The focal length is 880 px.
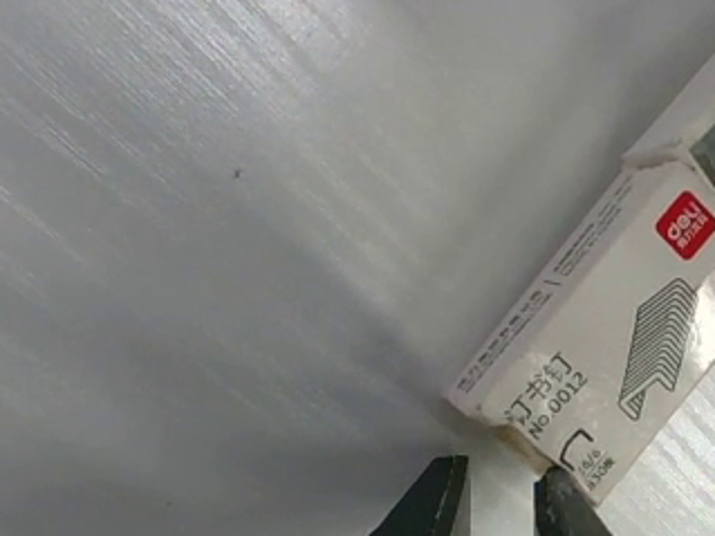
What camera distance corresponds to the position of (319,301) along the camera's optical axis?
136 millimetres

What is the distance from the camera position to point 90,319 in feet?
0.409

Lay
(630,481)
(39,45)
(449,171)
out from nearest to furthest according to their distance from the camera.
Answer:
1. (39,45)
2. (449,171)
3. (630,481)

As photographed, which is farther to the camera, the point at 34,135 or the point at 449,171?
the point at 449,171

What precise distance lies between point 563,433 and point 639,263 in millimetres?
30

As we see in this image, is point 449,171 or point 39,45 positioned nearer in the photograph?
point 39,45

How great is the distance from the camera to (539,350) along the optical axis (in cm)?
13.4

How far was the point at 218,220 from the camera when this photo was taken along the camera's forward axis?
5.08 inches

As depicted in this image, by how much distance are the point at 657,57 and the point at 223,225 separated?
81 millimetres

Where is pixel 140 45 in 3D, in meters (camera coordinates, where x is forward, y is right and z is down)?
(0.123, -0.027, -0.028)

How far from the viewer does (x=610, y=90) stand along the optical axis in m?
0.150

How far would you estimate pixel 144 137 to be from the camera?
0.408 feet

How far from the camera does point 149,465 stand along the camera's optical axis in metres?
0.130

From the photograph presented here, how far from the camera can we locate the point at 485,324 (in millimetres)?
147

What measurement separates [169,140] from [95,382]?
3.5cm

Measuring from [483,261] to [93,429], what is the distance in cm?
6.5

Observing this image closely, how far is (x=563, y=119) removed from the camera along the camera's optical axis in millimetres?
147

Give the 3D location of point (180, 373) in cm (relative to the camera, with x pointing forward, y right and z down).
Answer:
(13.0, -2.5, 1.5)

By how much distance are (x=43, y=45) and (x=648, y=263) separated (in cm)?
9.0

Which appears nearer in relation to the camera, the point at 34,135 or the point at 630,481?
the point at 34,135

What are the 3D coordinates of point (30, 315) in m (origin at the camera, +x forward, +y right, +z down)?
(0.122, -0.042, 0.007)

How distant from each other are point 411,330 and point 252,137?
0.126ft

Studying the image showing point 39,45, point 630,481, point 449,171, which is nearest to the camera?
point 39,45
